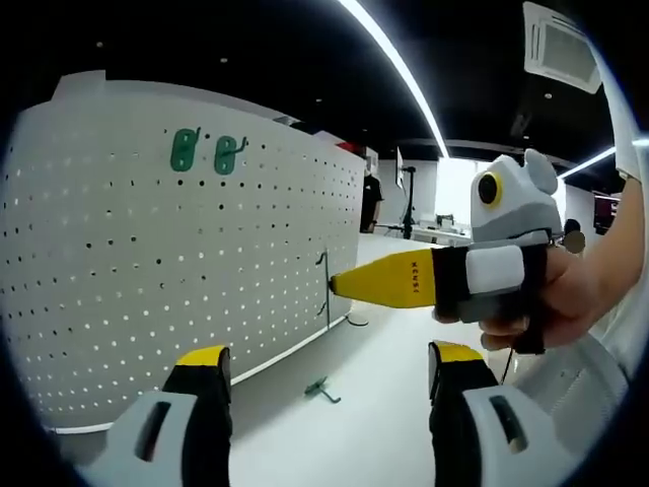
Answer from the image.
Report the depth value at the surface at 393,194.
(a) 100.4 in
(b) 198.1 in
(b)
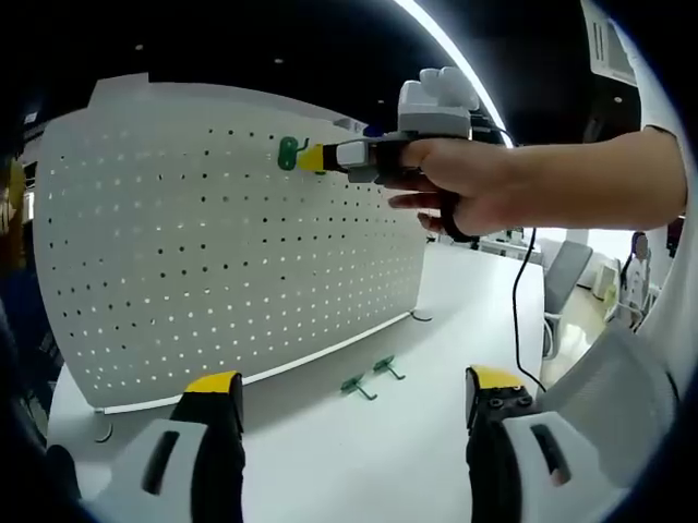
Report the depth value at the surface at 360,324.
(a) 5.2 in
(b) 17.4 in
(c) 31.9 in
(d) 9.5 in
(b)
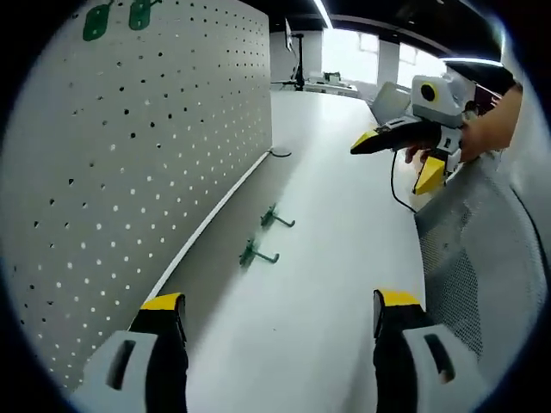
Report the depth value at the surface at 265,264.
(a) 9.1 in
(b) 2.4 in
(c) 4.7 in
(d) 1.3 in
(a)
